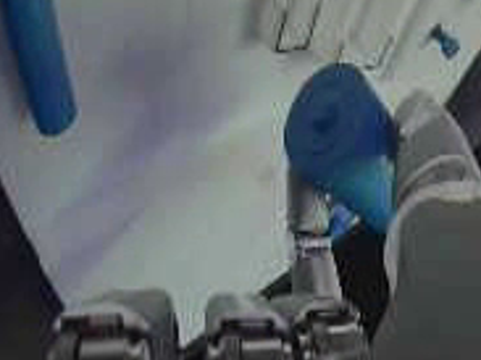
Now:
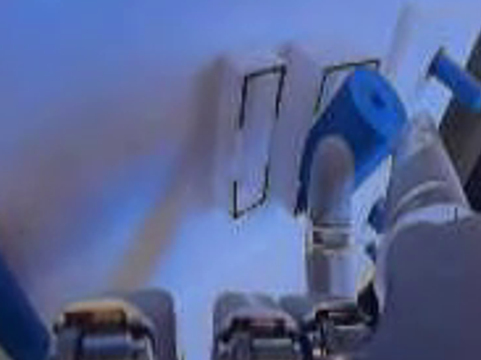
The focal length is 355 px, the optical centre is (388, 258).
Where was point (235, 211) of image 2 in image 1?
[278, 47]
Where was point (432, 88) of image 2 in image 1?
[478, 4]
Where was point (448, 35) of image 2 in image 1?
out of view
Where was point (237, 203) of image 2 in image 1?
[282, 40]
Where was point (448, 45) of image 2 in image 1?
out of view
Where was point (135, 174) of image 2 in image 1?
out of view
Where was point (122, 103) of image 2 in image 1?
out of view
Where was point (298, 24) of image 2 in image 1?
out of view
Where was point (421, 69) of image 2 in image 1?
out of view
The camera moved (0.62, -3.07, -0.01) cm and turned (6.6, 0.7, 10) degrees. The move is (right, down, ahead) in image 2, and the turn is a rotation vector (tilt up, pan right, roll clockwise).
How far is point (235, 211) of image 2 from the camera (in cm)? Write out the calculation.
In image 1: (278, 47)
Lens distortion: too large to triangulate
Depth by eye ≈ 14.4 cm
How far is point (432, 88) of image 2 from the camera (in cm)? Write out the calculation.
In image 1: (478, 4)
Lens distortion: too large to triangulate
Depth by eye ≈ 27.7 cm
